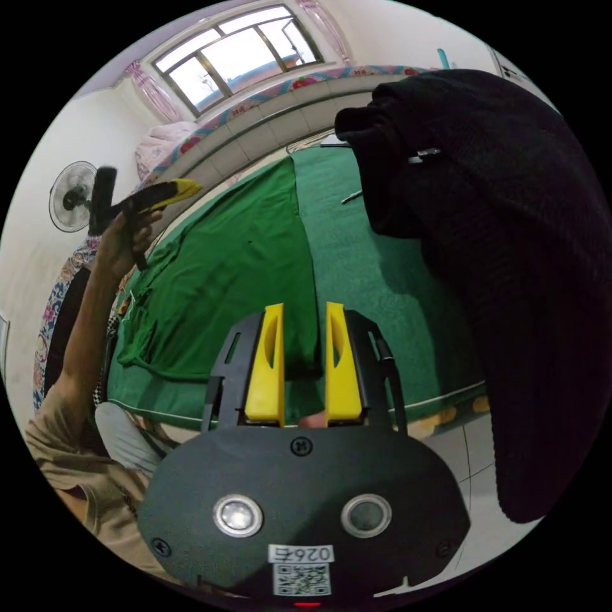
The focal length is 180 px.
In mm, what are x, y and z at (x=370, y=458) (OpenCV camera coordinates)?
(20, 44, 40)

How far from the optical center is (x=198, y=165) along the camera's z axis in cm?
100.8

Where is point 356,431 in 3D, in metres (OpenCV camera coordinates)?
(0.016, 0.039, 0.048)

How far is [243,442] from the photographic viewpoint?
0.045 m

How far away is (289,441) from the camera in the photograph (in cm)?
4.6

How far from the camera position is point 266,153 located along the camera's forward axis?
109.0cm

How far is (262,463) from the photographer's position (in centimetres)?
4.0

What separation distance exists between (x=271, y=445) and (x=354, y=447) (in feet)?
0.083

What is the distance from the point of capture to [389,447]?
4.3 cm

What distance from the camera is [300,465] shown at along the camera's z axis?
0.130ft

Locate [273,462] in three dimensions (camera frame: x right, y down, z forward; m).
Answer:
(-0.009, 0.045, 0.040)

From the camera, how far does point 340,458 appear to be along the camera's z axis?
41 millimetres

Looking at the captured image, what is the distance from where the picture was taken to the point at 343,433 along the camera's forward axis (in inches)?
1.87
